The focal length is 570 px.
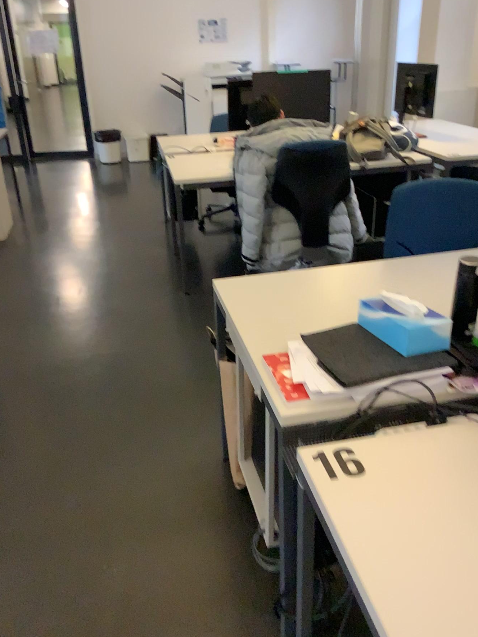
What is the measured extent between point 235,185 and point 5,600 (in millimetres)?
2307

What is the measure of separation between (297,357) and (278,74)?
122 inches

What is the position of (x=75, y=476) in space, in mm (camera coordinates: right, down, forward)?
(-606, 586, 2138)

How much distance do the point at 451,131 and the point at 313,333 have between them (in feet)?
11.7

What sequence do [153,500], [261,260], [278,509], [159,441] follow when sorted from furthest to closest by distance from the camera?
[261,260], [159,441], [153,500], [278,509]

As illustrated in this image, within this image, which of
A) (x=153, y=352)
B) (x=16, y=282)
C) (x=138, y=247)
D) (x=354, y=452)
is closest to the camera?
(x=354, y=452)

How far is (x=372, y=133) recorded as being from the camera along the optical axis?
369 centimetres

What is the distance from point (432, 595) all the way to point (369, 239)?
3.00 m

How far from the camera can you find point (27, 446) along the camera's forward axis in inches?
90.8

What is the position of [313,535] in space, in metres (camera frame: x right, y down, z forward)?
(0.16, 0.46, 1.23)

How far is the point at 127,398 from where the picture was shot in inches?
103

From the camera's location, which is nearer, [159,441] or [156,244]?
[159,441]

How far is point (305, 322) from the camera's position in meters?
1.58

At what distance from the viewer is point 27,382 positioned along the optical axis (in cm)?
276

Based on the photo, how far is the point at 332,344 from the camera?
1.40 meters

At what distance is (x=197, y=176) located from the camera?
11.5ft

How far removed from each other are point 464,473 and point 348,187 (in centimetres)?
236

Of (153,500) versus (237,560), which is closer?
(237,560)

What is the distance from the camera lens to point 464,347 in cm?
131

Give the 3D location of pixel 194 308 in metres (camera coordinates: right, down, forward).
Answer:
(-0.27, -0.06, 3.42)

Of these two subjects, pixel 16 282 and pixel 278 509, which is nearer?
pixel 278 509

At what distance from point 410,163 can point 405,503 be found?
319cm

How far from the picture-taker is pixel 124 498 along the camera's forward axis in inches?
80.0
